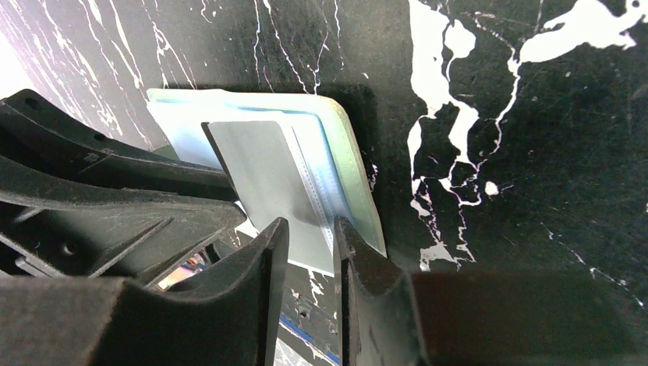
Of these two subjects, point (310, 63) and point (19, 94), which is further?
point (19, 94)

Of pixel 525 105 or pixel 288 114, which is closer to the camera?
pixel 525 105

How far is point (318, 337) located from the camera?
0.895 feet

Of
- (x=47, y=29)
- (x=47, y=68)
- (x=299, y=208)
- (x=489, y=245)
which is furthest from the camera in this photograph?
(x=47, y=68)

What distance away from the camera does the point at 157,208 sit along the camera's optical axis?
161mm

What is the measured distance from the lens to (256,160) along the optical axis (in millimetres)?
154

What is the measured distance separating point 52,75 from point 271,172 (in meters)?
0.369

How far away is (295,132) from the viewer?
0.128 m

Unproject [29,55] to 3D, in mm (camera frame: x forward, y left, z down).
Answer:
(390, 340, -147)

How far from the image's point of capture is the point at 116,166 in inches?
6.78

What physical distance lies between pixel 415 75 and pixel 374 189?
0.050m

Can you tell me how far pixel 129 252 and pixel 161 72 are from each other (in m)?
0.103

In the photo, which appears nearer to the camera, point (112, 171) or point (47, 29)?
point (112, 171)

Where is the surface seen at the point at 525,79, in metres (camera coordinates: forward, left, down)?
(0.078, -0.047, -0.024)

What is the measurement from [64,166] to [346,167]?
0.142m

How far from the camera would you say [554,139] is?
0.081 m

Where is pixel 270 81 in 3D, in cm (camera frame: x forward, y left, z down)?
(13.8, 2.2, -4.1)

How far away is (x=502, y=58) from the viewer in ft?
0.258

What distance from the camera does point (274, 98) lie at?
13.1 cm

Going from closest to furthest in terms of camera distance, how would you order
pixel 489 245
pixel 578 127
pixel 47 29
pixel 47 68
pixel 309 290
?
pixel 578 127 → pixel 489 245 → pixel 309 290 → pixel 47 29 → pixel 47 68

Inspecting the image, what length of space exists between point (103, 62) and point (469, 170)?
26.7cm

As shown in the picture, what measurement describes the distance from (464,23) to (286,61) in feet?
0.217

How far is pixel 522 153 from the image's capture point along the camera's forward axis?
0.288ft
